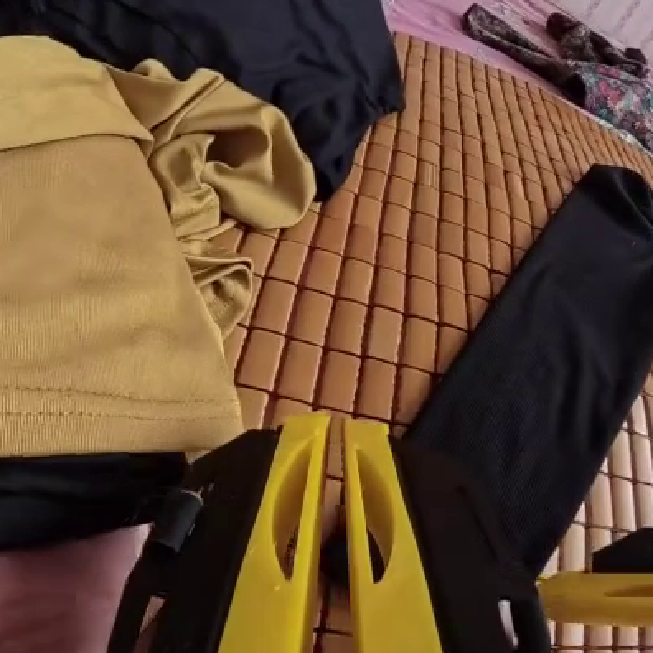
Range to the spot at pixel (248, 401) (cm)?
25.1
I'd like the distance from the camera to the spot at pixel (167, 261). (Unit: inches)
7.9
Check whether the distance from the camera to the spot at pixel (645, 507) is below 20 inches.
yes
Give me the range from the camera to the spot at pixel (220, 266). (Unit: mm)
272
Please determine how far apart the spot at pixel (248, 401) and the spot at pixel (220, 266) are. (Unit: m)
0.082
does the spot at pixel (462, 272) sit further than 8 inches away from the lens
yes
